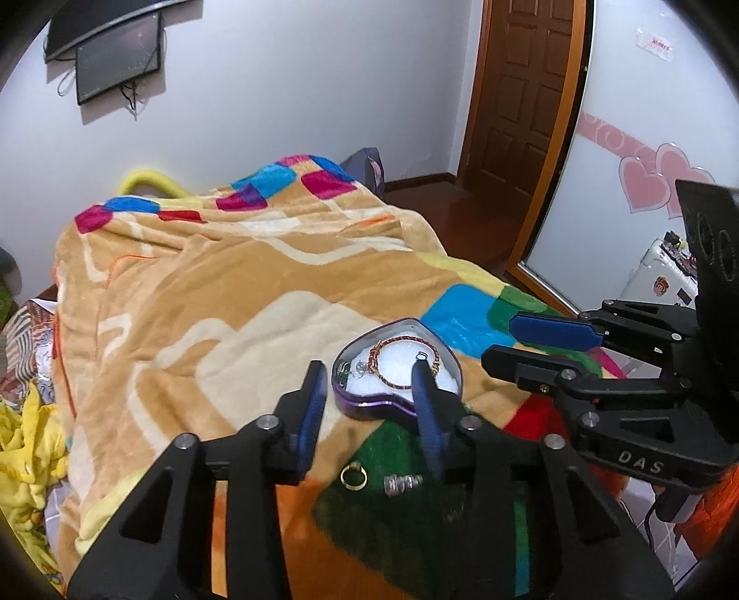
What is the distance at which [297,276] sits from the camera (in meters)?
0.315

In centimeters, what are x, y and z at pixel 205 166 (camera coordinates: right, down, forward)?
(-76.8, -61.4, 106.2)

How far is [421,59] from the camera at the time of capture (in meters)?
1.267

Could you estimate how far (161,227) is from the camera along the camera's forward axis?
426 millimetres

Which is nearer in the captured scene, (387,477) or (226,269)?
(387,477)

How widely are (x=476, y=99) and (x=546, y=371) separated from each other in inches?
84.15

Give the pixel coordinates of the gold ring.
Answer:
(354, 476)

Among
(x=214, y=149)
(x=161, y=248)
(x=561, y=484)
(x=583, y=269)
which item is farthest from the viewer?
(x=214, y=149)

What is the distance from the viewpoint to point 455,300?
1.034 feet

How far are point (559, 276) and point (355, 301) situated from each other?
1155 millimetres

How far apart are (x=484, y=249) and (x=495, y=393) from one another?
1.407 metres

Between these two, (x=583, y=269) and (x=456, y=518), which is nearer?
(x=456, y=518)

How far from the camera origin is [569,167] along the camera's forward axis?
82.3 centimetres

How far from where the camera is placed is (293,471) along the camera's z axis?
65mm

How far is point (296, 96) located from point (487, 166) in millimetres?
1375

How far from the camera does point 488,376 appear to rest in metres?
0.237

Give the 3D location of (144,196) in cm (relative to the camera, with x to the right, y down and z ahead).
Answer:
(-102.0, -45.8, 91.9)

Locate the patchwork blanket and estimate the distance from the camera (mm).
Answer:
(222, 296), 275 mm

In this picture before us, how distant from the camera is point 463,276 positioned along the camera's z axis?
1.148 ft
